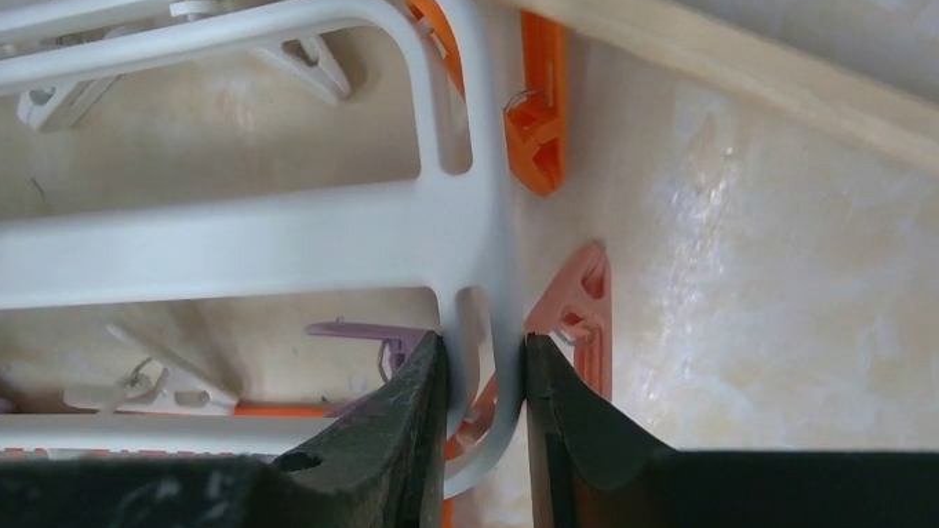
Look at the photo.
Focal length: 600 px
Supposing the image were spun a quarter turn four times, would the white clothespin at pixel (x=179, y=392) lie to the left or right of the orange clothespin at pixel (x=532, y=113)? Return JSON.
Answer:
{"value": "left"}
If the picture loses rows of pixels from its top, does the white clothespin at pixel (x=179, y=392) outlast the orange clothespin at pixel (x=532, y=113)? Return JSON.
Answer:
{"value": "yes"}
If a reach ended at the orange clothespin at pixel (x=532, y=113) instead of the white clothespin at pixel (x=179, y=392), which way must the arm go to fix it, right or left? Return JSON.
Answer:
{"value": "left"}
